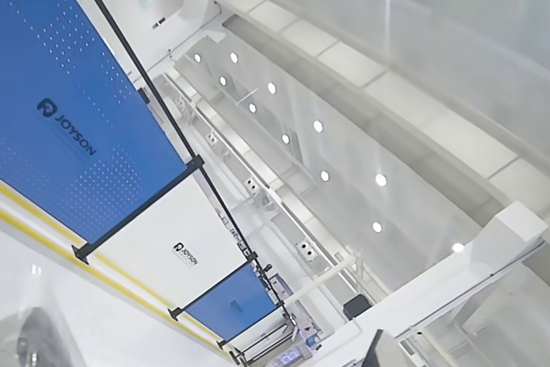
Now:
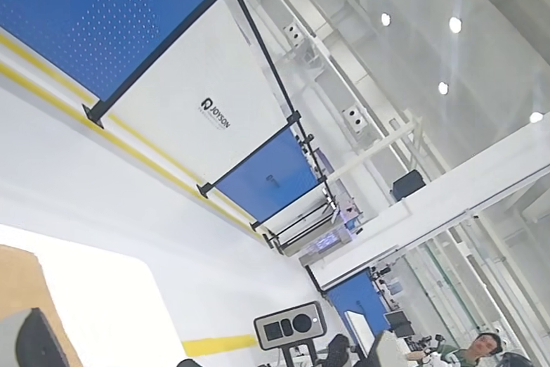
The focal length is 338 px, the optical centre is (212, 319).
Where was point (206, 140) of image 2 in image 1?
[177, 274]
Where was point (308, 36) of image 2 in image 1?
[263, 188]
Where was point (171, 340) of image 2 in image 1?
out of view
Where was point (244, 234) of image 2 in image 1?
[211, 352]
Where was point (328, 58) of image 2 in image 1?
[280, 204]
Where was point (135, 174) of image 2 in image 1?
[114, 300]
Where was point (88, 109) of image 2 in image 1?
[77, 249]
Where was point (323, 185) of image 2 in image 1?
[281, 308]
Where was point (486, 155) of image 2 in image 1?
[419, 280]
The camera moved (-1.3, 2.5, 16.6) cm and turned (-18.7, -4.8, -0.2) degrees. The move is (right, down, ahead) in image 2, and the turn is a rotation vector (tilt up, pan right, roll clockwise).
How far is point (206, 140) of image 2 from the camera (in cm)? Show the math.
Same point in image 1: (177, 274)
Lens distortion: small
Corrected for the turn = (177, 274) rotated by (18.7, 4.8, 0.2) degrees = (204, 153)
Disparity in y = 153 - 140 = 13 px
Pixels from centre = 153 - 319 = -166 px
Depth = (focal length * move down - pixels from centre * move ahead) / disparity = (338 * 2.5 - (-166) * 16.6) / 13 = (845 - (-2755.6)) / 13 = 3600.6 / 13 = 277.0 cm
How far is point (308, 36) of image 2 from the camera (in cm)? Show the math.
Same point in image 1: (263, 188)
Lens distortion: too large to triangulate
Depth by eye ~ 517.2 cm
